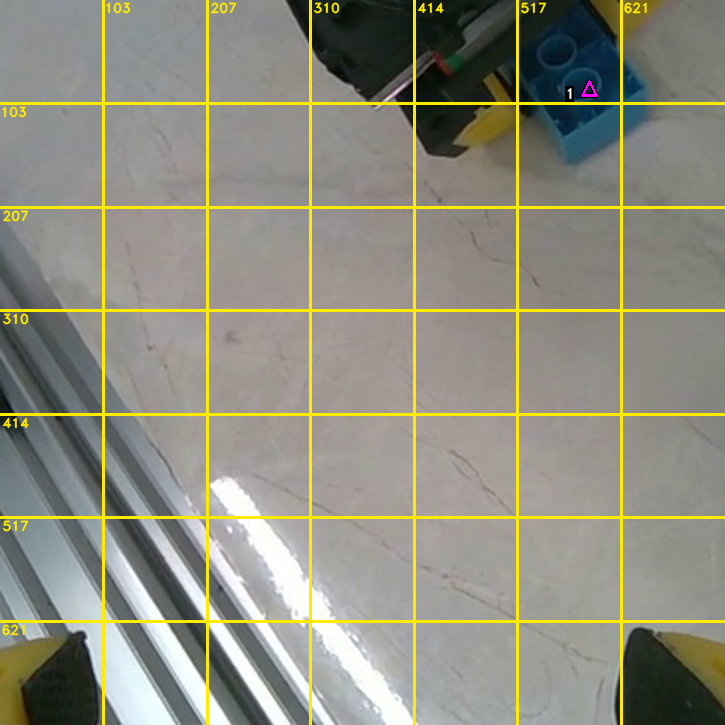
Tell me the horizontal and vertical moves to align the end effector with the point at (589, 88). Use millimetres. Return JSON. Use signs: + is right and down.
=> {"right_mm": 79, "down_mm": -47}
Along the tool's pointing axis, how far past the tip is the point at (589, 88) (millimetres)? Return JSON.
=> {"answer_mm": 208}
